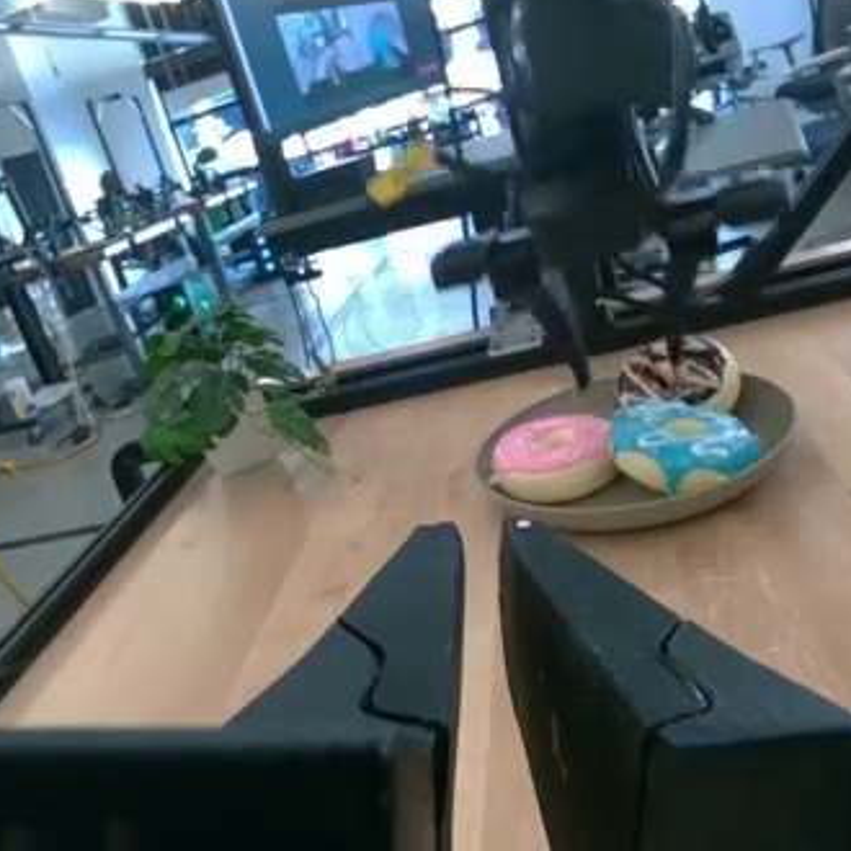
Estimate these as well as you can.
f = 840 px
| required lateral move for the pink donut at <550, 460> | right |
| the tiny blue donut at <687, 447> separation from fingertips | 384 mm |
| forward gripper travel left to the pink donut at <550, 460> | 364 mm |
